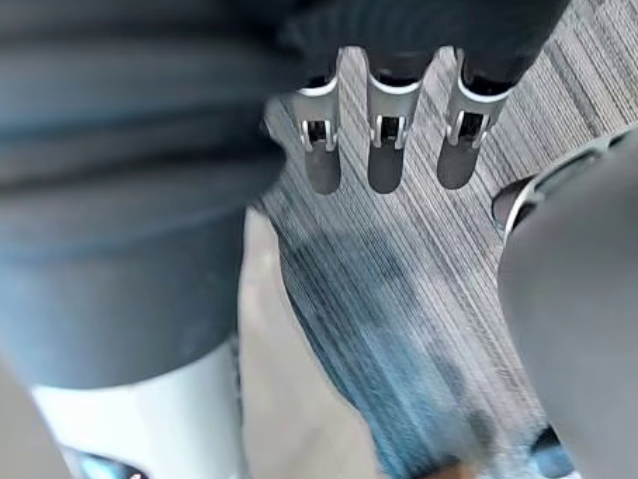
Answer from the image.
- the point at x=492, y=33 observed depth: 7.3 cm
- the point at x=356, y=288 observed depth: 61.1 cm
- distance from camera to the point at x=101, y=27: 4.5 cm
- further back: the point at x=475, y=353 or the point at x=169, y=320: the point at x=475, y=353
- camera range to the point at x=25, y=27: 4.4 cm
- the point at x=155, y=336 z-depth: 5.9 cm
